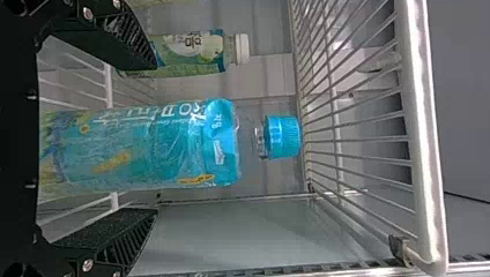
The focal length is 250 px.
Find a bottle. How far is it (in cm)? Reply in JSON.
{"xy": [197, 53], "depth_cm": 31.7}
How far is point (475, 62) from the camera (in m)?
0.327
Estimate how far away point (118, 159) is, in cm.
15.7
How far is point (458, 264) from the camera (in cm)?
17.6
